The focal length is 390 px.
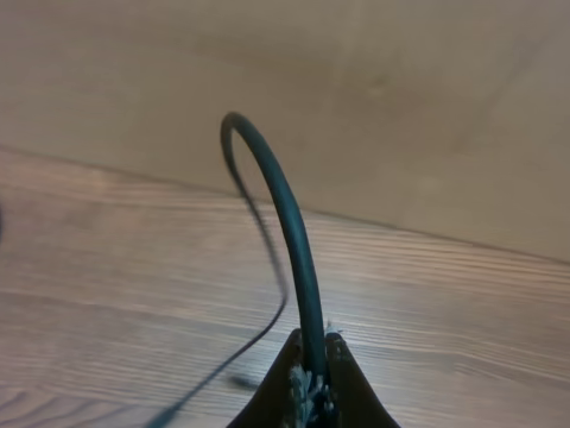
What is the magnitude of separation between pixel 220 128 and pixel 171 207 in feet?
0.475

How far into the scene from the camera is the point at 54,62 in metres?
0.366

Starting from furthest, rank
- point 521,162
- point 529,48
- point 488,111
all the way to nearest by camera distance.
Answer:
point 521,162 → point 488,111 → point 529,48

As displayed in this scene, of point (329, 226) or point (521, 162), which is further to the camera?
point (329, 226)

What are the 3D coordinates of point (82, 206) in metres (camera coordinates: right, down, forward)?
(-0.242, -0.009, 0.487)

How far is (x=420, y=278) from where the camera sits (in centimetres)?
49.3

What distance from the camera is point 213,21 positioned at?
30.0cm

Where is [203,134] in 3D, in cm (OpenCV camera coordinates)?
(-8.5, -8.3, 41.8)

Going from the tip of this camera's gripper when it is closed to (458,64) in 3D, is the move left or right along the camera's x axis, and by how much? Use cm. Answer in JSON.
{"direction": "right", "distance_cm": 12.8}

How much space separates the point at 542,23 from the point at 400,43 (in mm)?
97

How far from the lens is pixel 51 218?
1.561 feet

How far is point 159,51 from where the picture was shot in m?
0.333

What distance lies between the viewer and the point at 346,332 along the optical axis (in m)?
0.451

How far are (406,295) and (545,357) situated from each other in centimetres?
19.7

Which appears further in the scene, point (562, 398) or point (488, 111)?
point (562, 398)

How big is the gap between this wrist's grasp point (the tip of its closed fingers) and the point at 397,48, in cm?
26.4

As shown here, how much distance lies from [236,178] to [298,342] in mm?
406

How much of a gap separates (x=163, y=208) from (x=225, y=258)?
0.334 ft

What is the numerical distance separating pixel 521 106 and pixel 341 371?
332 millimetres

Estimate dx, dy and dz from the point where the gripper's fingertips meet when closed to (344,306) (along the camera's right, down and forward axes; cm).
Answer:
(6.5, 7.8, 37.1)

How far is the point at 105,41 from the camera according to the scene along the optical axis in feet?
1.095

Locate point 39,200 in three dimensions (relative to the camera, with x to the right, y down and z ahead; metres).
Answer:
(-0.289, -0.016, 0.484)

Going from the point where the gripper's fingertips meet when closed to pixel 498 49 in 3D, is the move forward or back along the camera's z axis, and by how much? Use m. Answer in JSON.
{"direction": "forward", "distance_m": 0.177}

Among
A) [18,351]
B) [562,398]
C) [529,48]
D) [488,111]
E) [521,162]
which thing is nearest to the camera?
[529,48]

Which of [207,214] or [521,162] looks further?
[207,214]

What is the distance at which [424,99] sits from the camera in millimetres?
325

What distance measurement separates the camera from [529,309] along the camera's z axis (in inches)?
19.25
